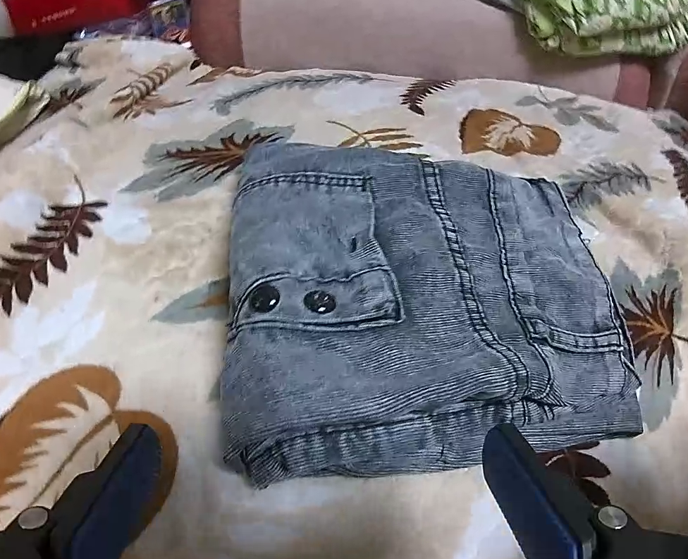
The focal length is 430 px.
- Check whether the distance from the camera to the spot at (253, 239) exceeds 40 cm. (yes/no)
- No
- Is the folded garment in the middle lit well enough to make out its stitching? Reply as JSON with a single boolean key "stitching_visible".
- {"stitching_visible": true}
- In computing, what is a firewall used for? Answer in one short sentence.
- A firewall filters network traffic to block unwanted connections.
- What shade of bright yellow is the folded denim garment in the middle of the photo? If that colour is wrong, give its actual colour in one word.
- Grey
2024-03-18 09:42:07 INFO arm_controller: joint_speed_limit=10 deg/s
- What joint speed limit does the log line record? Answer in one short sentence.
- The joint speed limit is 10 deg/s.
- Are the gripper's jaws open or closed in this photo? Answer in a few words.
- The jaws are open.
